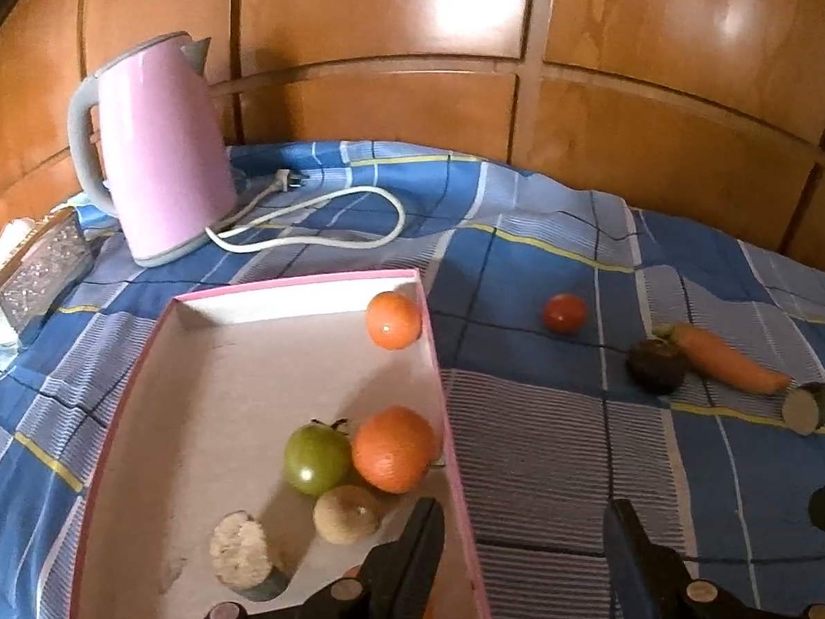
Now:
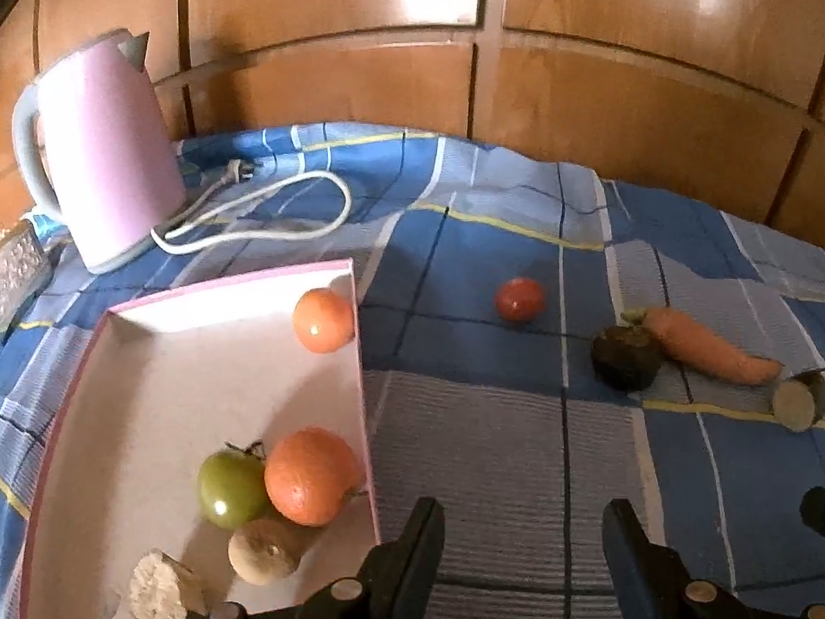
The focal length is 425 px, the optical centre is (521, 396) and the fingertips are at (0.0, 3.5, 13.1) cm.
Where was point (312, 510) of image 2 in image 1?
[398, 478]
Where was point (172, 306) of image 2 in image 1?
[240, 299]
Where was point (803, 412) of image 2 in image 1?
[809, 418]
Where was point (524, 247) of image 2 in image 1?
[565, 267]
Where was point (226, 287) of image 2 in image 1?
[296, 285]
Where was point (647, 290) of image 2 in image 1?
[672, 309]
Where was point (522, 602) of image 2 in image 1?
[577, 563]
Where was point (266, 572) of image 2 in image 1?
[353, 531]
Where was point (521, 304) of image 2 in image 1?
[565, 318]
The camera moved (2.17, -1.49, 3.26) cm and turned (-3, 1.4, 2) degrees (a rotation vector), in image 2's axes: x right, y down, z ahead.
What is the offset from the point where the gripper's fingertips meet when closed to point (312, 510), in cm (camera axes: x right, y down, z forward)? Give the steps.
Match in image 1: (398, 478)
Lens distortion: too large to triangulate
Depth ~ 13.6 cm
Right of the camera ~ -7.5 cm
Down from the camera ~ 4.1 cm
Offset = (right, down, depth) - fingertips = (-7.5, 4.1, 13.6) - (0.0, 3.5, 13.1) = (-7.5, 0.6, 0.5) cm
Between the fingers? no
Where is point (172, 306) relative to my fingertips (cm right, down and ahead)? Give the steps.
Match in image 1: (240, 299)
Lens distortion: too large to triangulate
Depth ~ 19.6 cm
Right of the camera ~ -22.0 cm
Down from the camera ~ -5.7 cm
Offset = (right, down, depth) - fingertips = (-22.0, -5.7, 19.6) - (0.0, 3.5, 13.1) = (-22.0, -9.2, 6.5) cm
Between the fingers? no
